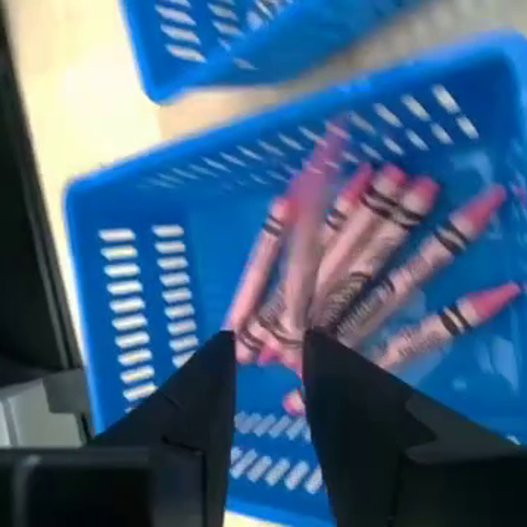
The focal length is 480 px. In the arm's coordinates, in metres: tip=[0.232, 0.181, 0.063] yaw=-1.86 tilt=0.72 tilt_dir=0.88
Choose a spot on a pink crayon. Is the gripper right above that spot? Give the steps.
Pink crayon: at (418, 337)
Spot straight below the gripper: (377, 307)
Error right in the image ~ 0.013 m
Error up in the image ~ -0.009 m
Image right, in the arm's axes = (cos(yaw), sin(yaw)) = (cos(-1.86), sin(-1.86)) = (-0.285, -0.958)
Image up, in the arm's axes = (-sin(yaw), cos(yaw)) = (0.958, -0.285)
Move = error right * image right + error up * image up = 0.013 * (-0.285, -0.958) + (-0.009) * (0.958, -0.285) = (-0.012, -0.010) m
Target = tip + move = (0.232, 0.181) + (-0.012, -0.010) = (0.220, 0.171) m
Distance to move = sqrt((-0.012)**2 + (-0.010)**2) = 0.016 m
Lined up (within 0.02 m)? 0.016 < 0.02, so yes
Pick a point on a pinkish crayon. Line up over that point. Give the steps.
Pinkish crayon: at (389, 237)
Spot straight below the gripper: (377, 307)
Error right in the image ~ 0.004 m
Error up in the image ~ 0.023 m
Image right, in the arm's axes = (cos(yaw), sin(yaw)) = (cos(-1.86), sin(-1.86)) = (-0.285, -0.958)
Image up, in the arm's axes = (-sin(yaw), cos(yaw)) = (0.958, -0.285)
Move = error right * image right + error up * image up = 0.004 * (-0.285, -0.958) + 0.023 * (0.958, -0.285) = (0.021, -0.010) m
Target = tip + move = (0.232, 0.181) + (0.021, -0.010) = (0.253, 0.171) m
Distance to move = sqrt(0.021**2 + (-0.010)**2) = 0.023 m
Already lined up (within 0.02 m)? 0.023 >= 0.02, so no
